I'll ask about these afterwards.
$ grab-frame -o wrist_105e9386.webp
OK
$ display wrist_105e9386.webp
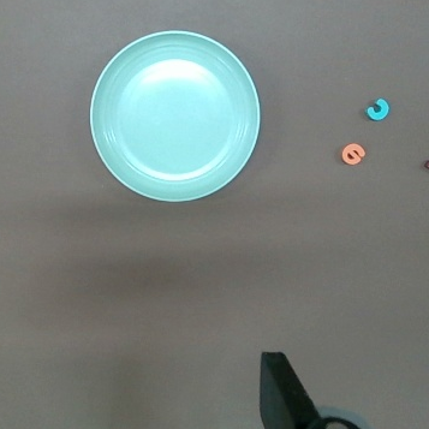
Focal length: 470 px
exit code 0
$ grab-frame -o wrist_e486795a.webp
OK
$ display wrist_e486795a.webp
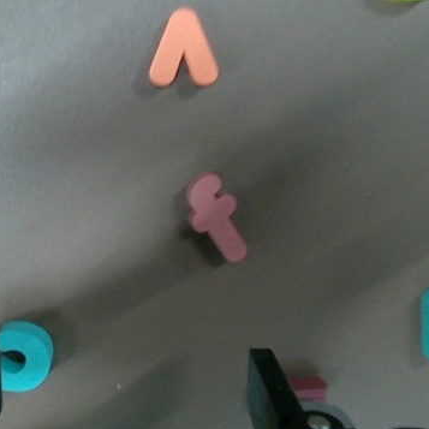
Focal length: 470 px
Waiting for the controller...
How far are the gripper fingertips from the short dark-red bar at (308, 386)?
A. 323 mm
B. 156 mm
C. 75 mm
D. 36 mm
C
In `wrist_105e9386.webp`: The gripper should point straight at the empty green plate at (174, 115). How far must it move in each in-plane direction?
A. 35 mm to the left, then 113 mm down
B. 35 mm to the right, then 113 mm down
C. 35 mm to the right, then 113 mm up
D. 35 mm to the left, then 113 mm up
C
